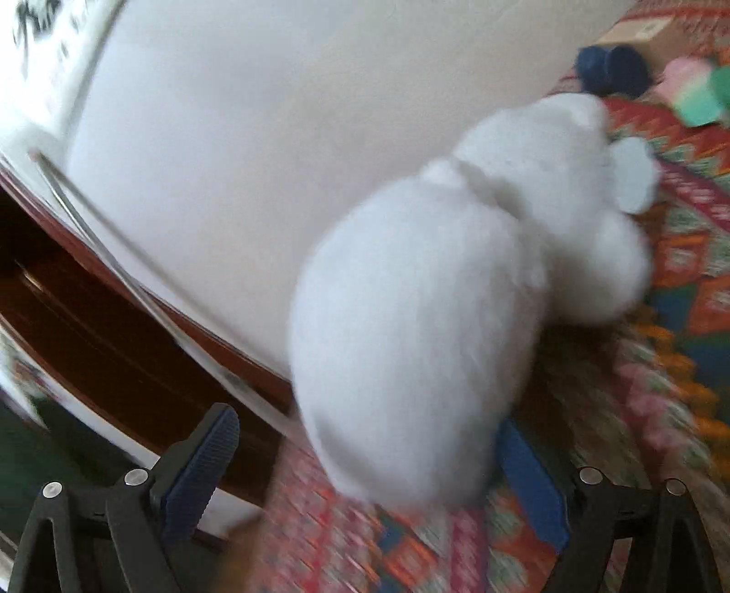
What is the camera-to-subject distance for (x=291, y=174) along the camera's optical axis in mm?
539

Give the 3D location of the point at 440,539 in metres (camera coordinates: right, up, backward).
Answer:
(0.036, -0.121, -0.140)

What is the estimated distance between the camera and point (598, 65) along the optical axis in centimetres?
18.9

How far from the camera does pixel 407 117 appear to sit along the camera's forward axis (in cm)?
46.4

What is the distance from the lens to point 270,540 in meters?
0.298

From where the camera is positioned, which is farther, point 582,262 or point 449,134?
point 449,134

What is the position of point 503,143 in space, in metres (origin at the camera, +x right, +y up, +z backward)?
(0.064, 0.077, -0.141)

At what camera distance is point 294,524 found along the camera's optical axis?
0.914ft

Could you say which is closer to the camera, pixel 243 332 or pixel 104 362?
pixel 243 332

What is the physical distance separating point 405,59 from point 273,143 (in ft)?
0.850

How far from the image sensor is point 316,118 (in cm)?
48.3

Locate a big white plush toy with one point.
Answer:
[433,296]

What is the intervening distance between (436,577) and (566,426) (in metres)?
0.096

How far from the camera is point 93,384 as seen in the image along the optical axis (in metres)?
1.112

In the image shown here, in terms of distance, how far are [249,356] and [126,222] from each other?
452 mm

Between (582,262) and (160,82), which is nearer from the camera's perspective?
(582,262)

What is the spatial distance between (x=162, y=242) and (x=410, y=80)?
1.976 feet

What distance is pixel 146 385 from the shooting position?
4.256 feet
